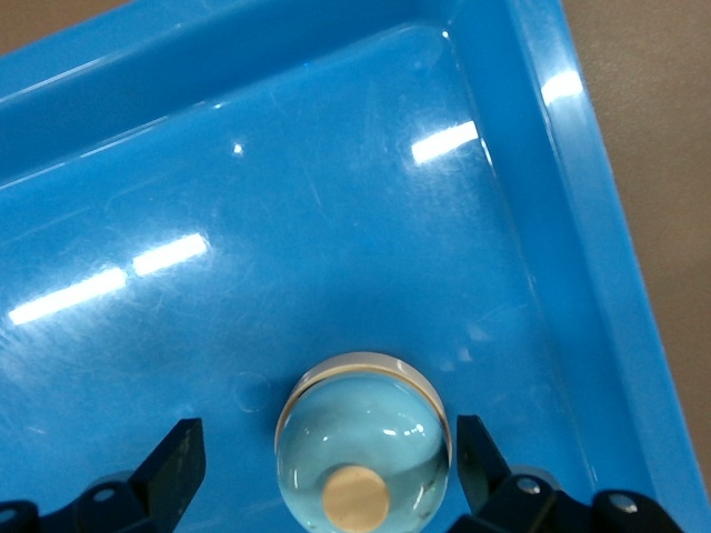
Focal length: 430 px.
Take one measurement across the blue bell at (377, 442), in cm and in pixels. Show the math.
True size ≈ 5.8 cm
Edges: (274, 442), (451, 442)
Apparent size = 451 − 274 = 177 px
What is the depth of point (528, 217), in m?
0.143
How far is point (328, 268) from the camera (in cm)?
15.9
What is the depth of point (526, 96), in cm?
12.6
